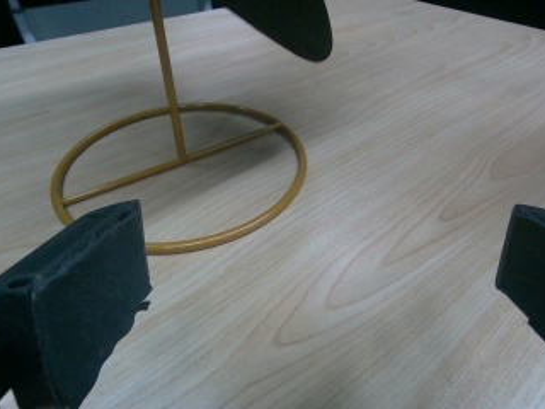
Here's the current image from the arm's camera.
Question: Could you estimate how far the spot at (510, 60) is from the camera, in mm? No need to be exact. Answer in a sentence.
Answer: The distance from the camera to the spot at (510, 60) is 390 millimetres.

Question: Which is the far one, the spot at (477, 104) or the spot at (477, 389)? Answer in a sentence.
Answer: Of the two, the spot at (477, 104) and the spot at (477, 389), the farther is the spot at (477, 104).

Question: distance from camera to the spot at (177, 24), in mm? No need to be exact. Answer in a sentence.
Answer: The z-distance from the camera to the spot at (177, 24) is 497 millimetres.

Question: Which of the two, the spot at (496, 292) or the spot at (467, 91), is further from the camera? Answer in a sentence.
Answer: Between the spot at (467, 91) and the spot at (496, 292), the one that lies farther from the camera is the spot at (467, 91).

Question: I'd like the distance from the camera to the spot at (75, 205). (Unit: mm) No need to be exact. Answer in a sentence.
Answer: Seen from the camera, the spot at (75, 205) lies at a depth of 217 millimetres.

